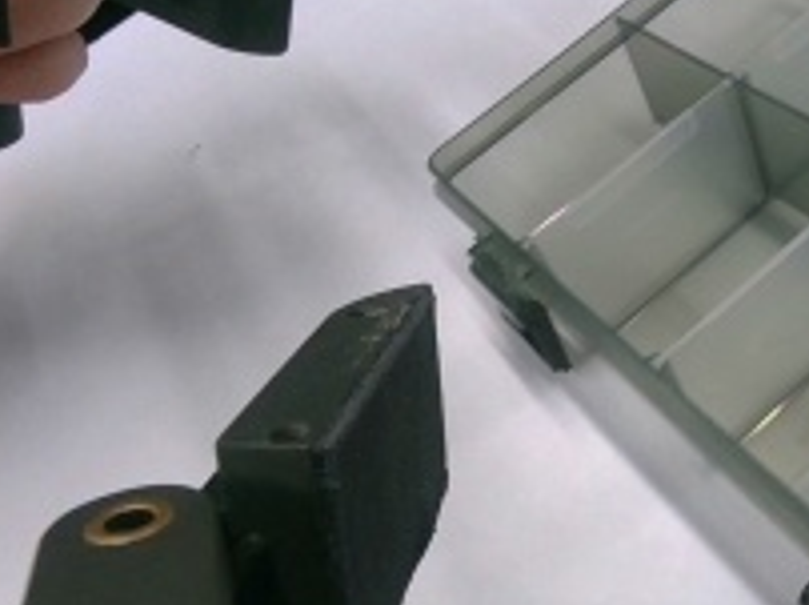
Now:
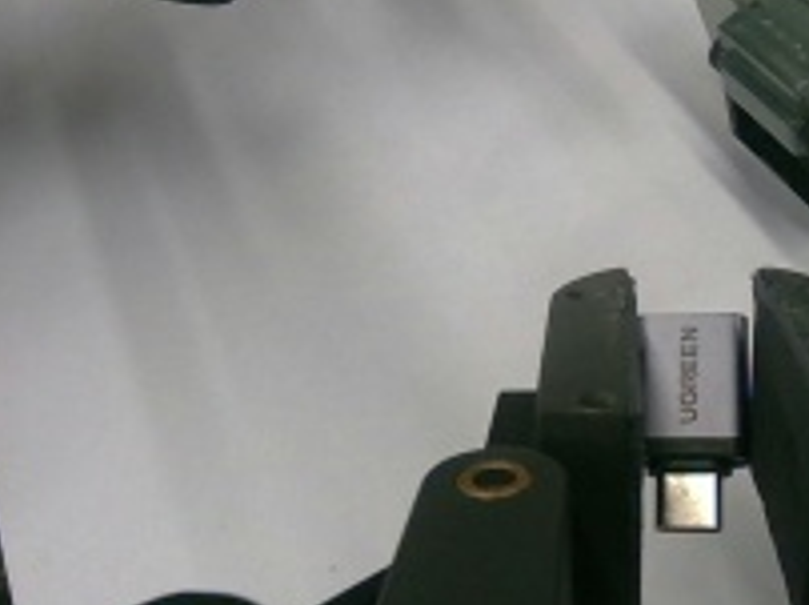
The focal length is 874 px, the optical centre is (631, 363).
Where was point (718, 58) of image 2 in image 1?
[474, 268]
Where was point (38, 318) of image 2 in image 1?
[9, 483]
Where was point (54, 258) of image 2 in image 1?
[26, 437]
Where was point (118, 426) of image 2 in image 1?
hidden
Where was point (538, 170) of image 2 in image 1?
hidden
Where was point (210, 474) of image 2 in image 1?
hidden
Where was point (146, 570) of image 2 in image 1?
out of view
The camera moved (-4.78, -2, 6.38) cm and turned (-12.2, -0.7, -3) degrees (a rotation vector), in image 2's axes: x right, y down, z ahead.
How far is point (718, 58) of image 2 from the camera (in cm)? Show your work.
Same point in image 1: (474, 268)
Lens distortion: small
With the camera's turn undone = (474, 268) rotated by (12.2, 0.7, 3) degrees = (488, 64)
Disparity in x = 488 - 718 = -230 px
Pixels from centre = 488 - 631 = -143 px
Depth = (focal length * move right - pixels from centre * move ahead) / disparity = (874 * (-4.78) - (-143) * 6.38) / (-230) = (-4177.72 - (-912.34)) / (-230) = -3265.38 / (-230) = 14.2 cm
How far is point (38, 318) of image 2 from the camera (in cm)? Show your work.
Same point in image 1: (9, 483)
Lens distortion: small
With the camera's turn undone = (9, 483) rotated by (12.2, 0.7, 3) degrees = (26, 264)
Disparity in y = 264 - 318 = -54 px
Pixels from centre = 264 - 363 = -99 px
Depth = (focal length * move down - pixels from centre * move ahead) / disparity = (874 * (-2) - (-99) * 6.38) / (-54) = (-1748 - (-631.62)) / (-54) = -1116.38 / (-54) = 20.7 cm
